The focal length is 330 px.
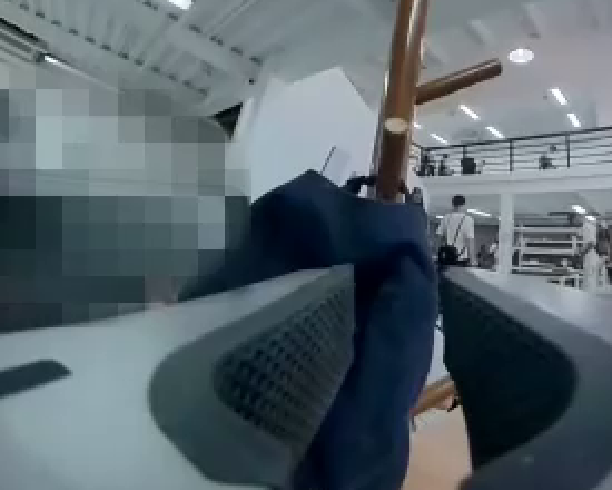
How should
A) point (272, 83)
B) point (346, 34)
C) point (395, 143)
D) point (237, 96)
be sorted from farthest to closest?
point (237, 96) → point (272, 83) → point (346, 34) → point (395, 143)

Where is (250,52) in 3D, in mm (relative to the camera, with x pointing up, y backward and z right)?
(1972, -3240, -685)

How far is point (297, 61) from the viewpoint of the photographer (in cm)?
285.5

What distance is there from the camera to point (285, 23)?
99.13 inches

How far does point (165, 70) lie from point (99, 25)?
1135 mm

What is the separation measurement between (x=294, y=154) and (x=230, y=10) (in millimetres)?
1634

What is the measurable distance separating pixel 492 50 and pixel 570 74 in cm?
170.7

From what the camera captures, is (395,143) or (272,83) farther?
(272,83)

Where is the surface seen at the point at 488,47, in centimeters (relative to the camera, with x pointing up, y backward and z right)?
(358.0, -494.0, 340.8)

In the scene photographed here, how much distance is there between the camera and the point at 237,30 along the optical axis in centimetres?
281.3

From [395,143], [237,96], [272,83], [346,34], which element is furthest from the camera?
[237,96]

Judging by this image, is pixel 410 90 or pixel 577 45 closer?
pixel 410 90

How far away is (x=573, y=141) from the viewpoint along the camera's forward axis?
5.17m

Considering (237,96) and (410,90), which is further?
(237,96)

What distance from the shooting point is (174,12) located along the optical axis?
107.73 inches

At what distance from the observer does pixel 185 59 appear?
148.35 inches

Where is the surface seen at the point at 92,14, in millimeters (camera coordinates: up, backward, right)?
(2298, -3082, -2610)

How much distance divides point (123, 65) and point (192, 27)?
199.8 centimetres

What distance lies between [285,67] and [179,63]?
5.973 ft

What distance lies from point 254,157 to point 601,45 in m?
6.42

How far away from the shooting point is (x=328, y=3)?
2092 mm

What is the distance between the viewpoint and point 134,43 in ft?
11.89

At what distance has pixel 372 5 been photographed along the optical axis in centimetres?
178.9
